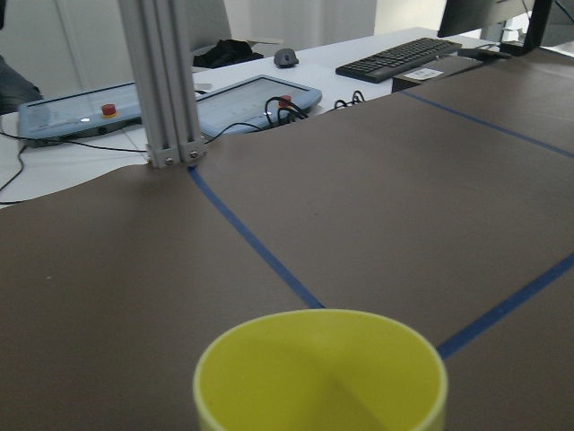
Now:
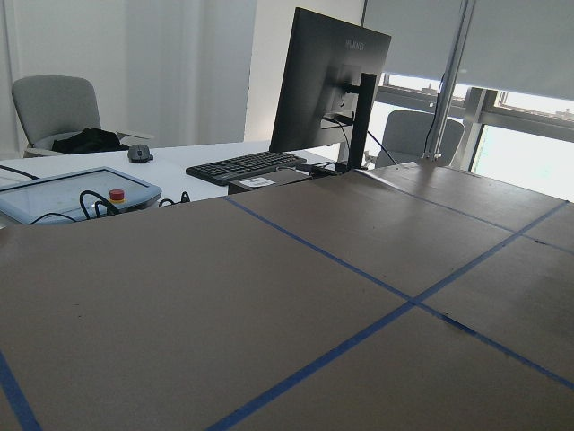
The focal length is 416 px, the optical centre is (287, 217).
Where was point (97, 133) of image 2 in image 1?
[230, 44]
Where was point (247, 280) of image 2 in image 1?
[463, 176]
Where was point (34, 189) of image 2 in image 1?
[207, 103]
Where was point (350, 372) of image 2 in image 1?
out of view
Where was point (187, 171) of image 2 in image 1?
[338, 70]
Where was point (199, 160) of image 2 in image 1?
[345, 58]
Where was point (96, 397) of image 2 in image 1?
[364, 285]
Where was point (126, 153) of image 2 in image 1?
[272, 59]
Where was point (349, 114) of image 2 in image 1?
out of view
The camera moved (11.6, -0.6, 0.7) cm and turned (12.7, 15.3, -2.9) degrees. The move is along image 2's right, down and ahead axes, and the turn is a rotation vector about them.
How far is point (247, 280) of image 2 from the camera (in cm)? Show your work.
Same point in image 1: (463, 176)
Lens distortion: small
Without the rotation = (463, 176) rotated by (-12.7, -15.3, 2.9) degrees = (342, 274)
Parallax in x = 342 − 247 = 95 px
Pixels from centre = 342 − 287 = 55 px
Depth = (focal length × move right − pixels from centre × move ahead) ÷ parallax = (416 × 11.6 − 55 × 0.7) ÷ 95 = (4825.6 − 38.5) ÷ 95 = 4787.1 ÷ 95 = 50.4 cm
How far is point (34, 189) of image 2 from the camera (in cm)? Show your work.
Same point in image 1: (207, 103)
Lens distortion: small
Without the rotation = (207, 103) rotated by (-12.7, -15.3, 2.9) degrees = (92, 186)
Parallax in x = 92 − 34 = 58 px
Pixels from centre = 92 − 287 = -195 px
Depth = (focal length × move right − pixels from centre × move ahead) ÷ parallax = (416 × 11.6 − (-195) × 0.7) ÷ 58 = (4825.6 − (-136.5)) ÷ 58 = 4962.1 ÷ 58 = 85.6 cm
